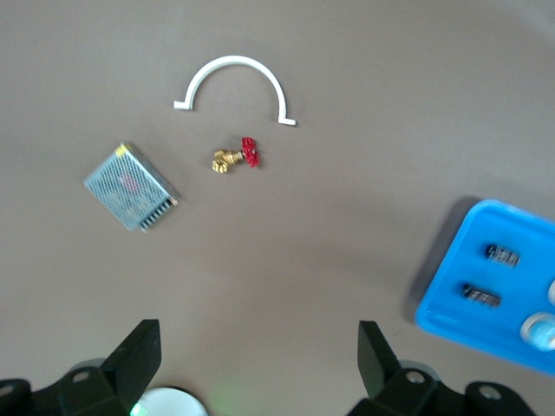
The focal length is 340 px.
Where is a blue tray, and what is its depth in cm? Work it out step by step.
Position in the image: (494, 277)
Edges: (483, 350), (531, 214)
Apparent span = √((531 - 483)² + (350 - 214)²) = 144 px
Real span ≈ 26.5 cm
Distance from the camera = focal length × real span / apparent span = 340 × 26.5 / 144 = 62.6 cm
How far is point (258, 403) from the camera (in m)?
0.70
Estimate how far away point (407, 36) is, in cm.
53.4
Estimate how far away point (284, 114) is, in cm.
54.6
